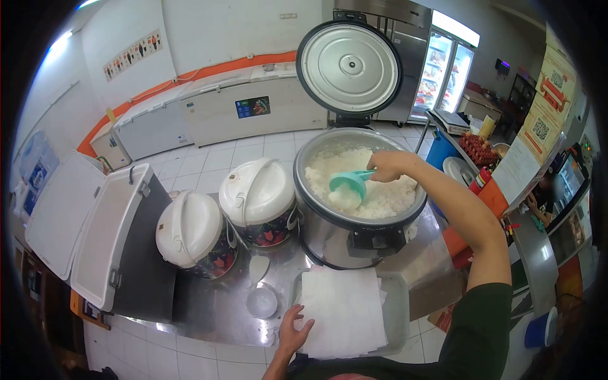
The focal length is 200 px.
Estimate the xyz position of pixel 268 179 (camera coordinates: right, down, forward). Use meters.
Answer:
(-0.125, -0.064, 0.607)

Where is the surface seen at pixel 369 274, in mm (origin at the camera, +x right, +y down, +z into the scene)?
(211, 257, 611)

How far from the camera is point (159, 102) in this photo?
1992 millimetres

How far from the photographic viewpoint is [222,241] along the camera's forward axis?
53.9cm

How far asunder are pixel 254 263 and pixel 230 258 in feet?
0.312

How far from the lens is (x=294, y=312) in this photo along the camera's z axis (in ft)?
1.479

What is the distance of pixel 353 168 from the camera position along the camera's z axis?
0.643 m

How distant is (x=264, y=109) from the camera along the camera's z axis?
2.232 metres

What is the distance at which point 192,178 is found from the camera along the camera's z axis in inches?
81.98

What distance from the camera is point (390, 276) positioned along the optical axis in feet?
2.030

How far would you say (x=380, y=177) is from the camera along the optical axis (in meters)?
0.382

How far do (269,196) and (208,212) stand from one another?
199 mm

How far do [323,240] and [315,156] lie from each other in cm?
26.1

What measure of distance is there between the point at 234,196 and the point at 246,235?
137 mm

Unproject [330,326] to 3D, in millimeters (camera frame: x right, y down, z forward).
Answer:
(72, 392, 508)

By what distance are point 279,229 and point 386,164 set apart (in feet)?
1.256

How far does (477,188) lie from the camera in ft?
2.943
